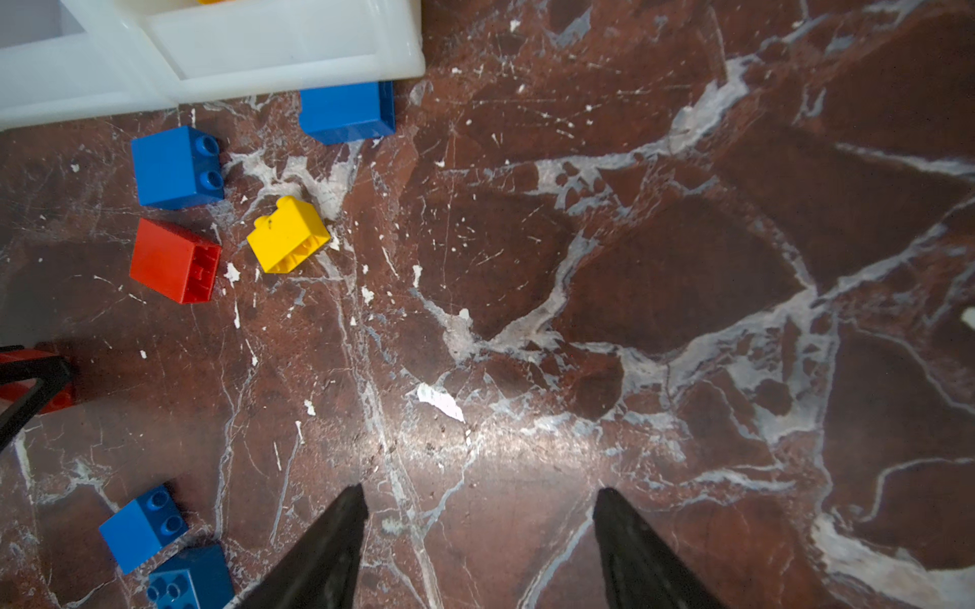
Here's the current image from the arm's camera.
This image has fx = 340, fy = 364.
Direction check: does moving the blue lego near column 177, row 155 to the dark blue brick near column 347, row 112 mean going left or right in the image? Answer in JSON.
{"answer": "right"}

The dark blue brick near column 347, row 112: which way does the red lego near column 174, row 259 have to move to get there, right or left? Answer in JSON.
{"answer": "right"}

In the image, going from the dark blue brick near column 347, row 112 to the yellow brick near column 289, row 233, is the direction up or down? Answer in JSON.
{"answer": "down"}

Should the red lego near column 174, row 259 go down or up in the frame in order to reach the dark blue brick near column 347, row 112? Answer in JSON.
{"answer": "up"}

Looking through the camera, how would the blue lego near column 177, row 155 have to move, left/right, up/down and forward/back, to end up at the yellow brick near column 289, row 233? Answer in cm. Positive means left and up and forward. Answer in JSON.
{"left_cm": -6.2, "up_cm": -3.9, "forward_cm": -1.1}

